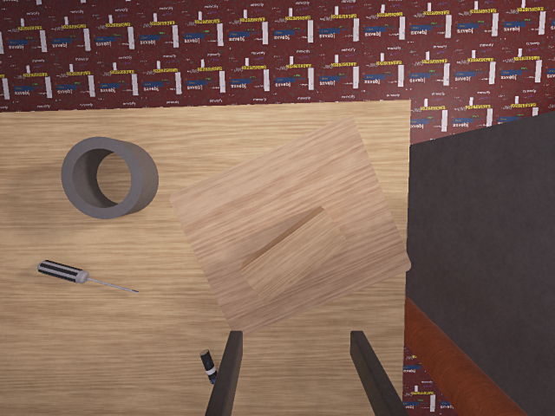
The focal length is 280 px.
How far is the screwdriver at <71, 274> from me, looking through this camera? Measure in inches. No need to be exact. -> 16 inches
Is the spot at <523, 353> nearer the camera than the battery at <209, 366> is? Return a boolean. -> False
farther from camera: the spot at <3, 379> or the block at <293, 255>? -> The spot at <3, 379>
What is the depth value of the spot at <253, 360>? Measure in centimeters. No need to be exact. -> 44 centimeters
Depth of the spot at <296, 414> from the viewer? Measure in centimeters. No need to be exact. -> 45 centimeters
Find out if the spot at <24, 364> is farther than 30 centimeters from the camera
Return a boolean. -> True
